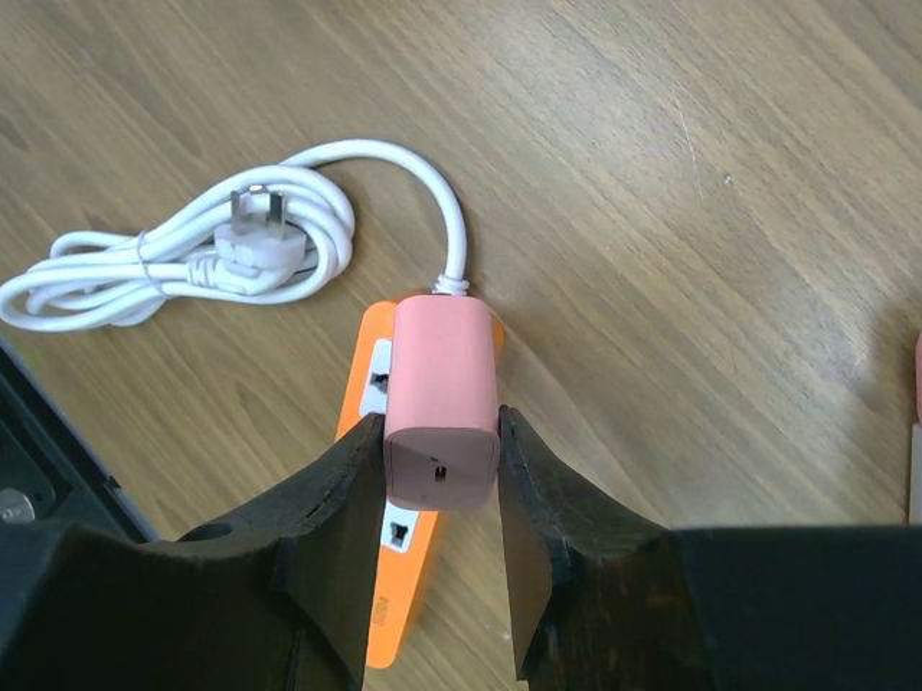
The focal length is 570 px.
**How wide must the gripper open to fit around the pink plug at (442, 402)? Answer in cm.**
around 2.5 centimetres

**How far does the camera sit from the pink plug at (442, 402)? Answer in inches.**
around 5.1 inches

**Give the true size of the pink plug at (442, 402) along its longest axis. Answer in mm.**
around 55 millimetres

